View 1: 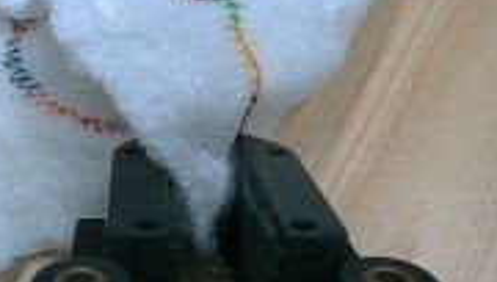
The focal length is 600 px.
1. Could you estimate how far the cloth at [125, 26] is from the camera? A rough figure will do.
10 cm, roughly.
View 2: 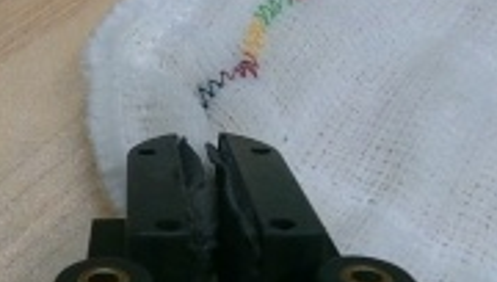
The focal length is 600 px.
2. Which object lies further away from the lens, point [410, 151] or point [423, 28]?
Point [423, 28] lies farther out.
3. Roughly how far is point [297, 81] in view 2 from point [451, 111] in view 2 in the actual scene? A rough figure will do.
Best guess: 3 cm.
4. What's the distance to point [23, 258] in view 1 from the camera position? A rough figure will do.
Maybe 9 cm.
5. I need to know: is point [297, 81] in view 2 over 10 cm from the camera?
Yes
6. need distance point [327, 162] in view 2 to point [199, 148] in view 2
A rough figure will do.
I get 3 cm.
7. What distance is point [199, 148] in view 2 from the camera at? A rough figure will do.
Estimated at 11 cm.
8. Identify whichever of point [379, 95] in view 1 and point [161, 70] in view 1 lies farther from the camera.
Point [379, 95] in view 1 is the farther one.
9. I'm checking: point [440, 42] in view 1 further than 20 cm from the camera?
No
